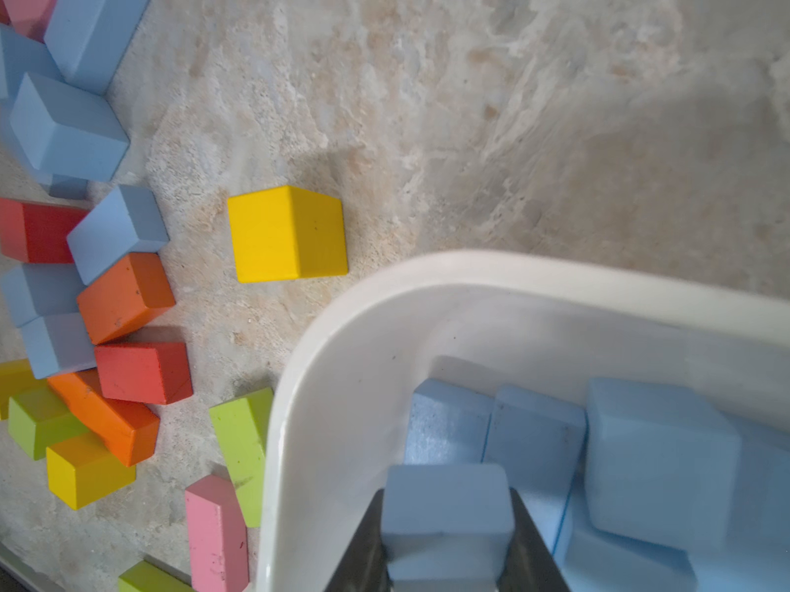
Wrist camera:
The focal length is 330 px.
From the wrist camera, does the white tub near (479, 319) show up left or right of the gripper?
right
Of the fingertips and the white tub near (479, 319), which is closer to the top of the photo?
the white tub near (479, 319)
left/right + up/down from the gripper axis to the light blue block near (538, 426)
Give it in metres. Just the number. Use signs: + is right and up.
(0.029, 0.011)
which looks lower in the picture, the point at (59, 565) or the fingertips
the point at (59, 565)
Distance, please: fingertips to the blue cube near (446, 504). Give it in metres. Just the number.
0.027
